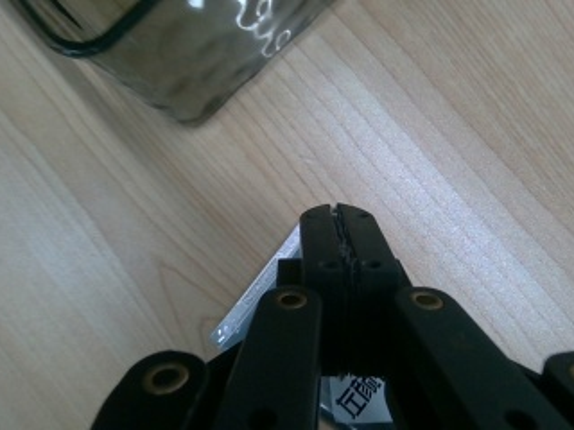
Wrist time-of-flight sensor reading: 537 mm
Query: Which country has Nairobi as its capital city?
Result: Nairobi is the capital city of Kenya.
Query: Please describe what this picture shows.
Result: The picture shows a black gripper above a light wood-grain surface, with a silvery and white item partly hidden beneath it and a translucent, dark-rimmed container at the upper left.
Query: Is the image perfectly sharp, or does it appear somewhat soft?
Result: The image appears somewhat soft and slightly grainy.
Query: From the camera's point of view, is the surface at (x=2, y=92) or the bin at (x=191, y=63) farther away? Answer in a sentence.
Result: Between the bin at (x=191, y=63) and the surface at (x=2, y=92), the object deeper in the scene is the surface at (x=2, y=92).
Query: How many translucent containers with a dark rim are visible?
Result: One translucent container with a dark rim is visible.
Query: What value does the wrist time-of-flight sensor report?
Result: 537 mm
